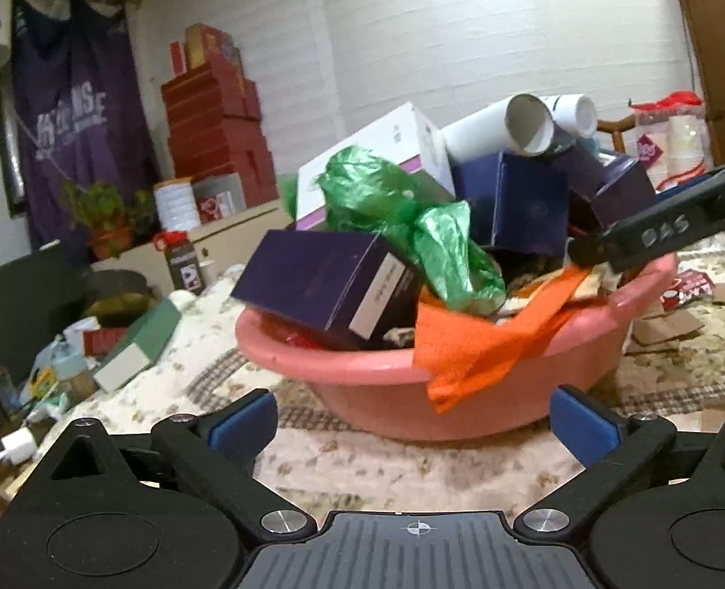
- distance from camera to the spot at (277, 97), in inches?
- 67.2 in.
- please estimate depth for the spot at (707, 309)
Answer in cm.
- Estimated at 35.1 cm.
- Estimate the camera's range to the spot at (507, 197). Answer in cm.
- I'd estimate 25.7 cm.
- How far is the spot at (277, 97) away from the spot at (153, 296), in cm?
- Roughly 100.6 cm.
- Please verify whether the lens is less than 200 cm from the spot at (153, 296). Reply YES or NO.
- YES
